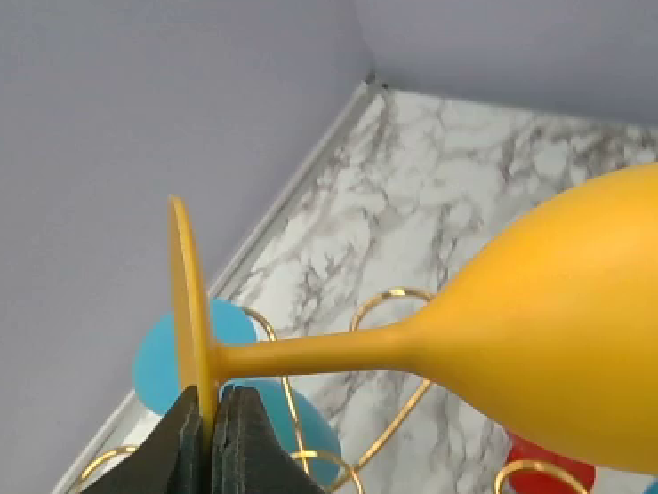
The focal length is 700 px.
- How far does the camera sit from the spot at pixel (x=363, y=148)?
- It's 38.2 inches away.
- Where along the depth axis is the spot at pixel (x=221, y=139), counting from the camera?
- Roughly 33.2 inches from the viewpoint.
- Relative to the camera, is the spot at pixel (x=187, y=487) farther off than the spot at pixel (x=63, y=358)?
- No
